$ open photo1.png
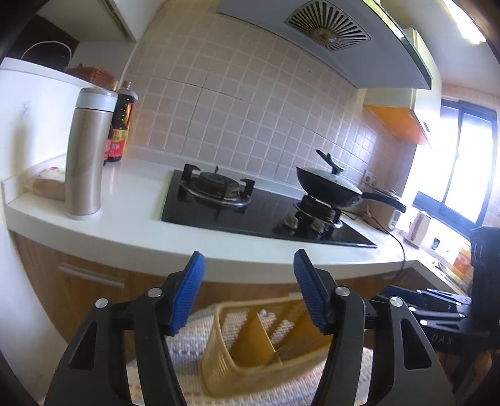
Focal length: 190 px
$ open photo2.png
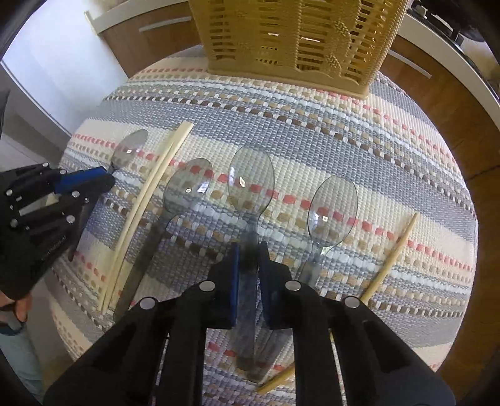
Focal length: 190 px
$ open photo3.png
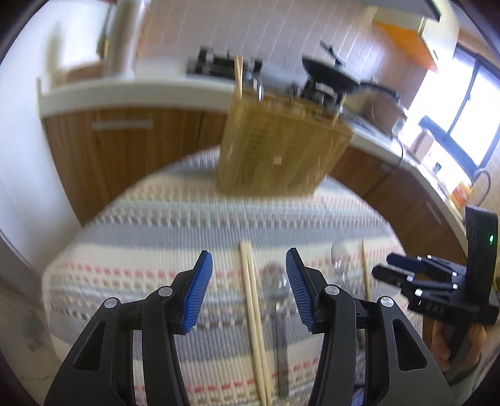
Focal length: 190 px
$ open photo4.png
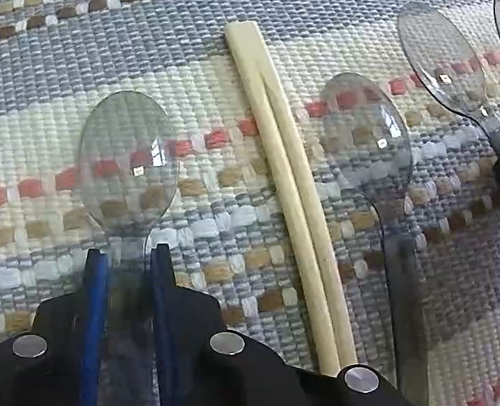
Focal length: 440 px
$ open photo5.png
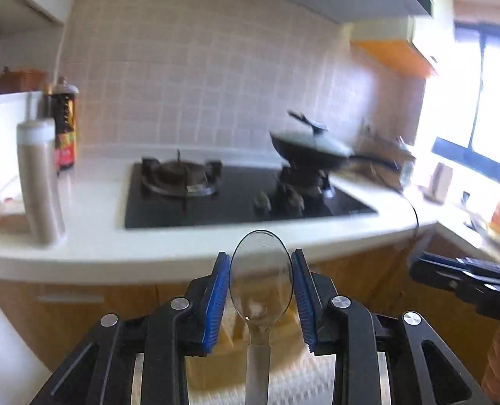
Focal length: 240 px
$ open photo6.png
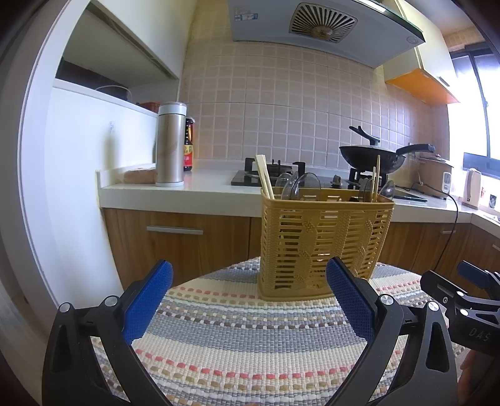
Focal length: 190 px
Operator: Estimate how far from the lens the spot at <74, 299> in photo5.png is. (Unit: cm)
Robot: 31.5 centimeters.
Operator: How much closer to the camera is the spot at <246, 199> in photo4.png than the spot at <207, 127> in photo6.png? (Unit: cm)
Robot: 76.5 centimeters.
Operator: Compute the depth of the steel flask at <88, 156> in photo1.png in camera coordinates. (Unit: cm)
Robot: 19.8 centimeters.
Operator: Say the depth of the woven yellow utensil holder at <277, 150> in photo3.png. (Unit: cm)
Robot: 23.5 centimeters.
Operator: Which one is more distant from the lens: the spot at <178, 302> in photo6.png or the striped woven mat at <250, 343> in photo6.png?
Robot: The spot at <178, 302> in photo6.png.
